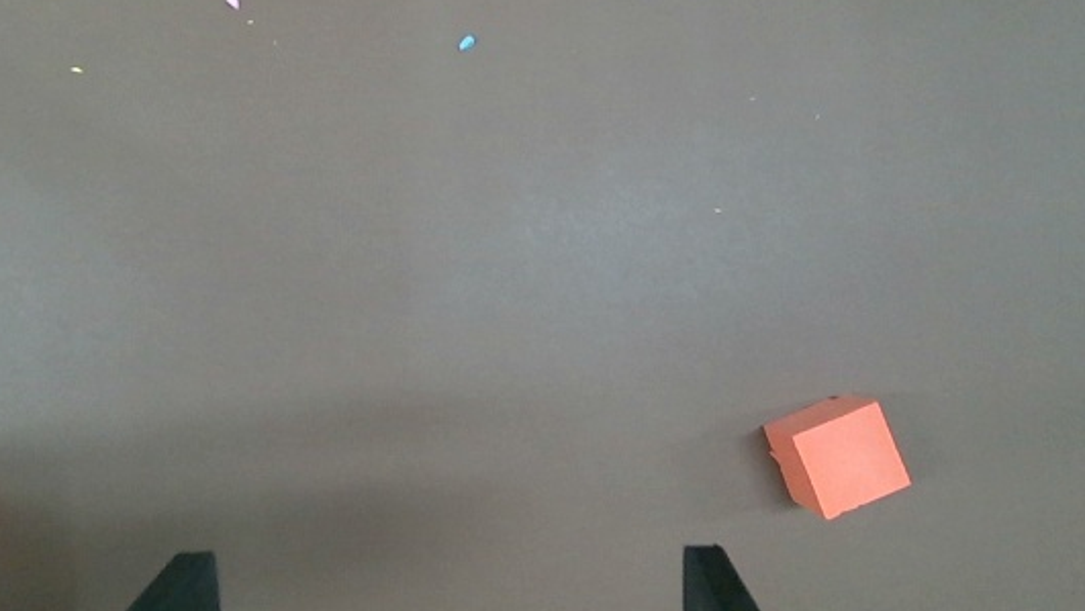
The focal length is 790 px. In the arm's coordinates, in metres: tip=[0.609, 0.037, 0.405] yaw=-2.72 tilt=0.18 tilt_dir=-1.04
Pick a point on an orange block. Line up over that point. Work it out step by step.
Orange block: pixel (834, 450)
Going straight down, the gripper lands at: (496, 386)
Gap right in the image ≈ 0.220 m
Gap up in the image ≈ -0.040 m
Image right, in the arm's axes = (cos(yaw), sin(yaw)) = (cos(-2.72), sin(-2.72)) = (-0.912, -0.409)
Image up, in the arm's axes = (-sin(yaw), cos(yaw)) = (0.409, -0.912)
Move = gap right * image right + gap up * image up = 0.220 * (-0.912, -0.409) + (-0.040) * (0.409, -0.912) = (-0.217, -0.053) m
Goal = tip + move = (0.609, 0.037) + (-0.217, -0.053) = (0.392, -0.016) m
Length of the move = sqrt((-0.217)^2 + (-0.053)^2) = 0.223 m
Lined up before moving (within 0.02 m)? 0.223 >= 0.02, so no
